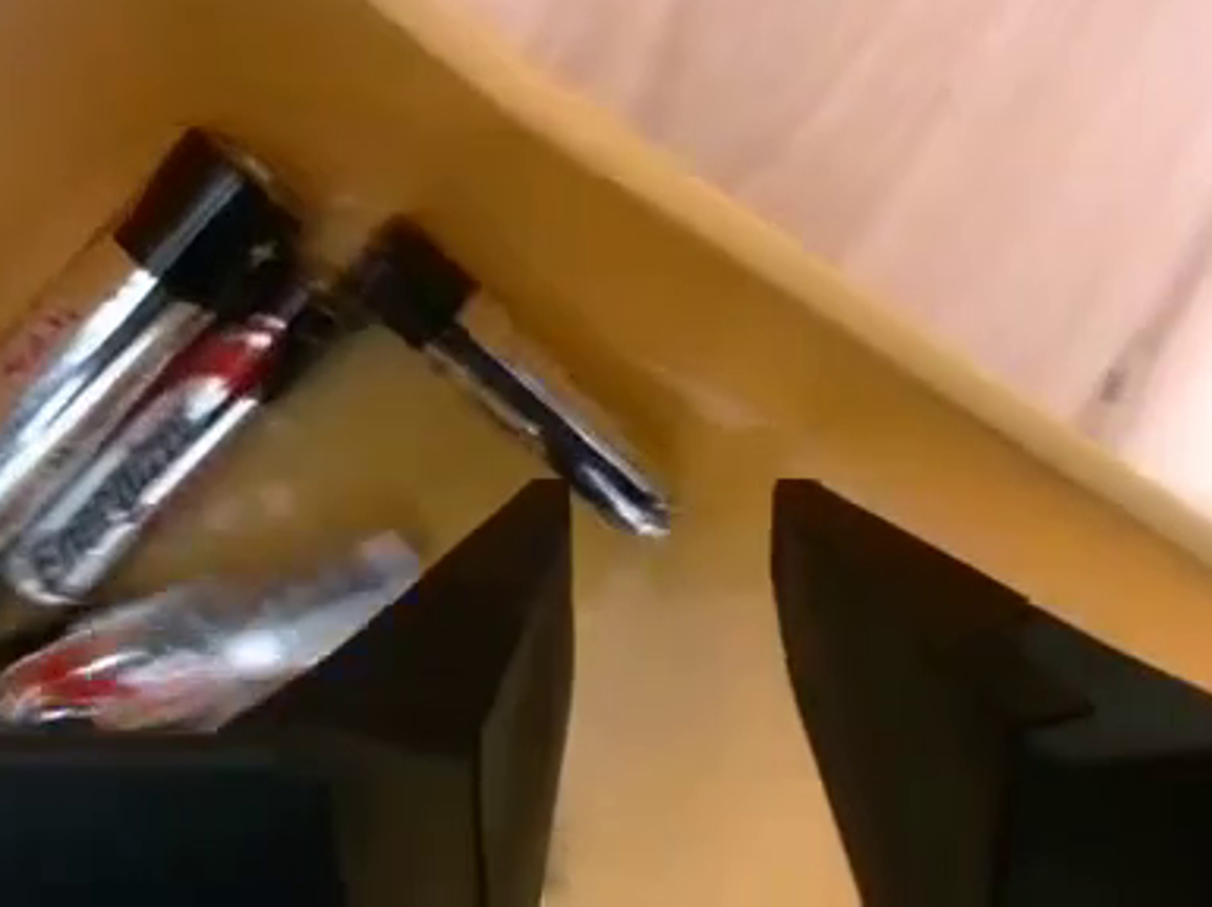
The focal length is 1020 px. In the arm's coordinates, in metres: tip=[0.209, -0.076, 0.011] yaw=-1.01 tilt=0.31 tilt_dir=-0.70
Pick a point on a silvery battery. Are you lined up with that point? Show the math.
Silvery battery: at (187, 262)
Going straight down, the gripper lands at: (632, 484)
Error right in the picture ≈ -0.047 m
Error up in the picture ≈ 0.030 m
Picture right, in the arm's axes = (cos(yaw), sin(yaw)) = (cos(-1.01), sin(-1.01)) = (0.532, -0.847)
Picture up, in the arm's axes = (-sin(yaw), cos(yaw)) = (0.847, 0.532)
Move = error right × picture right + error up × picture up = -0.047 × (0.532, -0.847) + 0.030 × (0.847, 0.532) = (0.000, 0.056) m
Target = tip + move = (0.209, -0.076) + (0.000, 0.056) = (0.209, -0.020) m
Distance to move = √(0.000² + 0.056²) = 0.056 m
Lined up (within 0.02 m)? 0.056 ≥ 0.02, so no
